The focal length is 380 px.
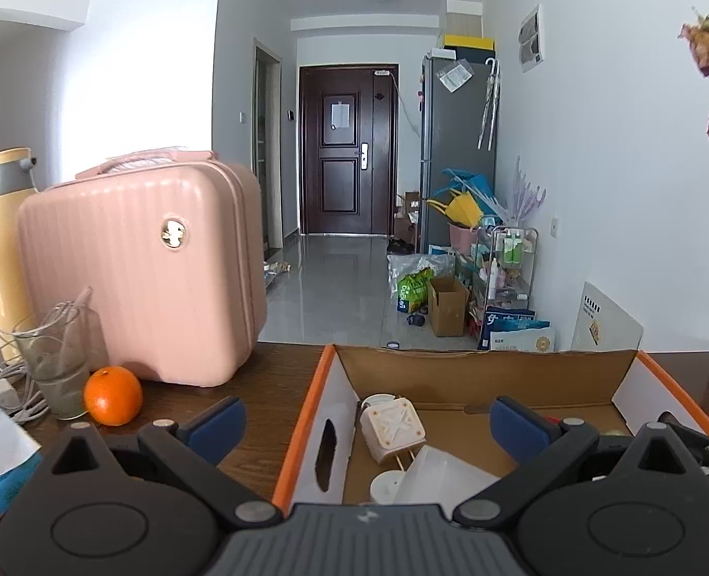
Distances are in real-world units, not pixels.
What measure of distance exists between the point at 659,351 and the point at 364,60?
4.374 meters

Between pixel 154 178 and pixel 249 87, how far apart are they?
3154mm

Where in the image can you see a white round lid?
(387, 488)

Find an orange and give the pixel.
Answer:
(113, 396)

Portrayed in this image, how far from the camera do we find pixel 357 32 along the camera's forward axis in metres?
3.839

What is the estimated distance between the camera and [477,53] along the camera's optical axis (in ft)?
8.139

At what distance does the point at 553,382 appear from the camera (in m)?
0.345

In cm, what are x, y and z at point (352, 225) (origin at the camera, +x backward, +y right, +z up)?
(-474.2, -2.2, 78.2)

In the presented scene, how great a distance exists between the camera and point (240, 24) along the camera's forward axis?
247.2 centimetres

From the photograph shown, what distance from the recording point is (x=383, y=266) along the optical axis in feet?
11.558

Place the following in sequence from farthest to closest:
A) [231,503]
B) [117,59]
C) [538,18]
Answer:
[117,59] > [538,18] > [231,503]

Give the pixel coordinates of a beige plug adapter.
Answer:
(393, 428)

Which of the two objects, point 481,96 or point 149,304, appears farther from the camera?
point 481,96

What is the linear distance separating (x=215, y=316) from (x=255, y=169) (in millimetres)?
3327

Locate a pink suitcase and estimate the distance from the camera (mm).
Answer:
(140, 271), 337 mm

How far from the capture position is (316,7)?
11.082 feet

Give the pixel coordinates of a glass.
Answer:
[58,369]

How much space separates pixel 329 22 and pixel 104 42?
2.533 m

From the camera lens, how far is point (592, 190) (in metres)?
1.239

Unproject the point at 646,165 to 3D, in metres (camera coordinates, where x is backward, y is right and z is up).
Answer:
(-0.870, 0.876, 0.386)

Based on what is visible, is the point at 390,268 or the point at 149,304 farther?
the point at 390,268

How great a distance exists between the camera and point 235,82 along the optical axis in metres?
2.631
